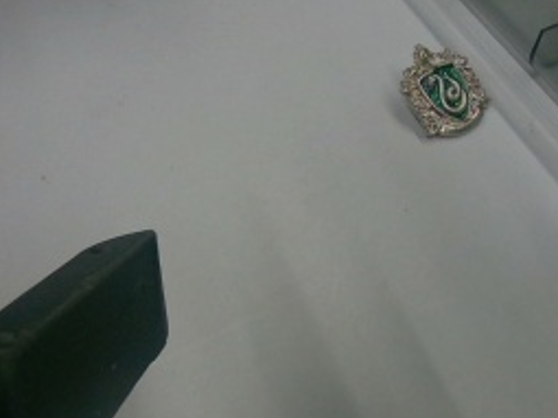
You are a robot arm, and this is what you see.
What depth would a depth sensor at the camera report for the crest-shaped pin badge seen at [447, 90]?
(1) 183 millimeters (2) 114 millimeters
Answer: 1
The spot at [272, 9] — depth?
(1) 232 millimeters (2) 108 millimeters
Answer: 1
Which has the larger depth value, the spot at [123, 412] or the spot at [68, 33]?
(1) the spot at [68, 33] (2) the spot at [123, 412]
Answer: 1
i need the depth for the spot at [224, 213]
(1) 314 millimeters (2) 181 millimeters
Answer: 2
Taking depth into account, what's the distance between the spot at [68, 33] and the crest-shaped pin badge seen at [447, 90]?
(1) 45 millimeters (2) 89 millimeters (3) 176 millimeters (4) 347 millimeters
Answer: 3
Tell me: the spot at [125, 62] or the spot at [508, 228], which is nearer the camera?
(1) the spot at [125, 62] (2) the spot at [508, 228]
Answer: 2
